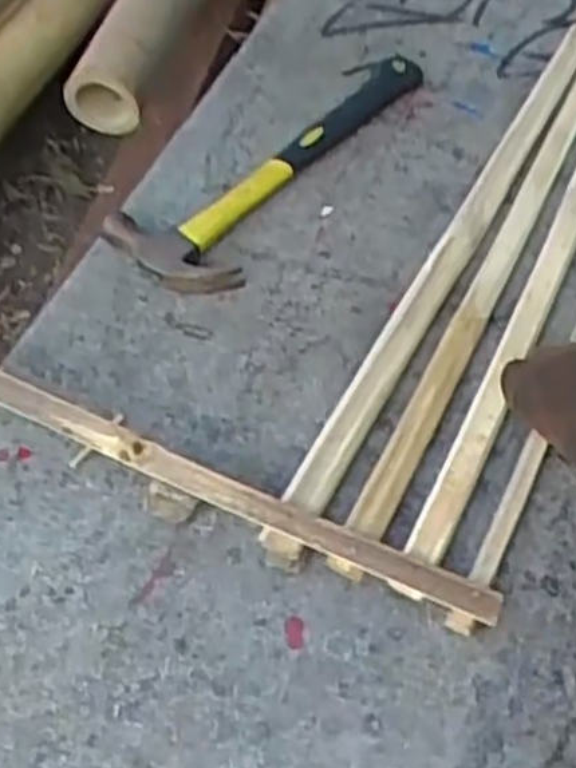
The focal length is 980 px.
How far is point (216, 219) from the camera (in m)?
0.712
